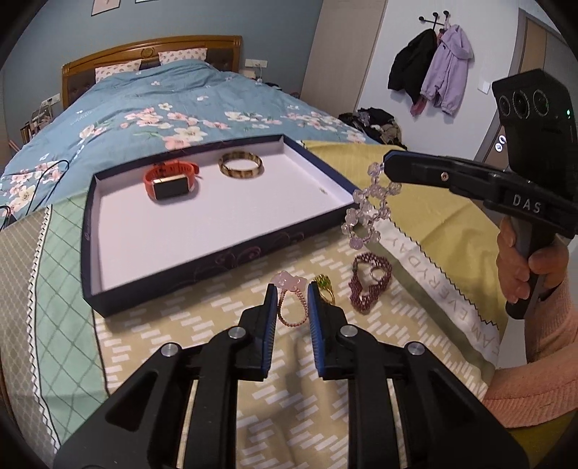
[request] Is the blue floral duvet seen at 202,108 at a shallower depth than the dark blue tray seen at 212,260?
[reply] no
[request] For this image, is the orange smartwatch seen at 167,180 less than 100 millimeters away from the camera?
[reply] no
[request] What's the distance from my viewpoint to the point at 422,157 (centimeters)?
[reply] 12 centimeters
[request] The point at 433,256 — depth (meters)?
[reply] 0.24 meters
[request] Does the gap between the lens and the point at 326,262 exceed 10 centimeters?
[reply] yes
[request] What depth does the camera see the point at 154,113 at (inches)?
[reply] 22 inches
